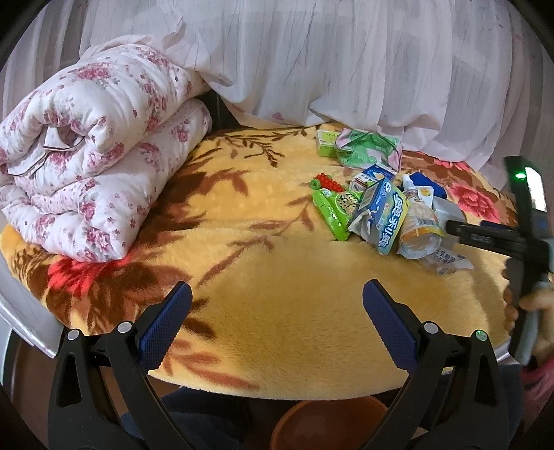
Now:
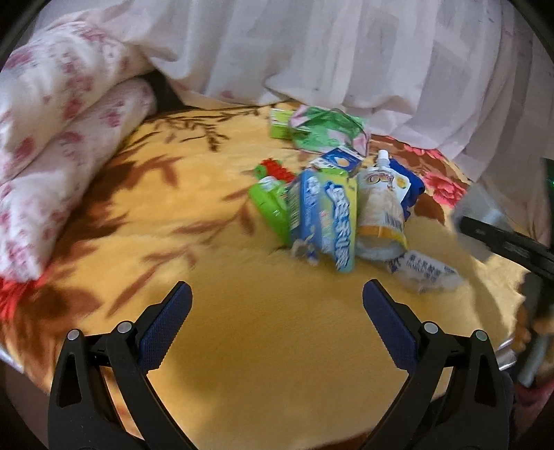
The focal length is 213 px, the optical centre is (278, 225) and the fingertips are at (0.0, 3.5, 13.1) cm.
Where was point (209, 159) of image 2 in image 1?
[271, 173]
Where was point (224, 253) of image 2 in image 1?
[293, 242]
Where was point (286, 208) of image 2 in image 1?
[342, 211]
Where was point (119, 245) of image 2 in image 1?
[204, 235]
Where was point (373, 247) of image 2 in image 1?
[411, 246]
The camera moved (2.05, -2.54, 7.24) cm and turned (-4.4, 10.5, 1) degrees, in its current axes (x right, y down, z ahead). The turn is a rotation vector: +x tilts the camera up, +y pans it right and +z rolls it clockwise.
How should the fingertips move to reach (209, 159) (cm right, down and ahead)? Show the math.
In image 1: (271, 173)
Lens distortion: too large to triangulate
Depth ≈ 30.5 cm
Right of the camera ≈ -10.6 cm
Down from the camera ≈ -10.2 cm
From the fingertips = (right, down, depth) − fingertips = (-10.6, -10.2, 30.5) − (0.0, 3.5, 13.1) = (-10.6, -13.7, 17.4) cm
Between the fingers? no
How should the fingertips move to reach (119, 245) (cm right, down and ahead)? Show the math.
In image 1: (204, 235)
Lens distortion: too large to triangulate
Depth ≈ 17.4 cm
Right of the camera ≈ -16.3 cm
Down from the camera ≈ 2.1 cm
From the fingertips = (right, down, depth) − fingertips = (-16.3, 2.1, 17.4) − (0.0, 3.5, 13.1) = (-16.3, -1.4, 4.3) cm
Between the fingers? no
